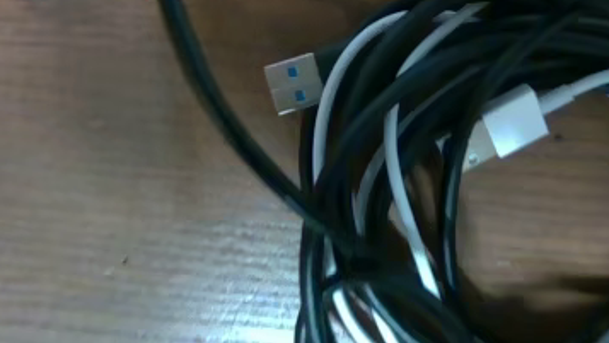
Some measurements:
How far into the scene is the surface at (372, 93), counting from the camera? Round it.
5 inches
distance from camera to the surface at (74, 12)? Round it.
6 inches
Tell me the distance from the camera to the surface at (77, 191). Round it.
6 inches
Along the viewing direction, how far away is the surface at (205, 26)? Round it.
6 inches
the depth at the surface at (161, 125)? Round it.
6 inches
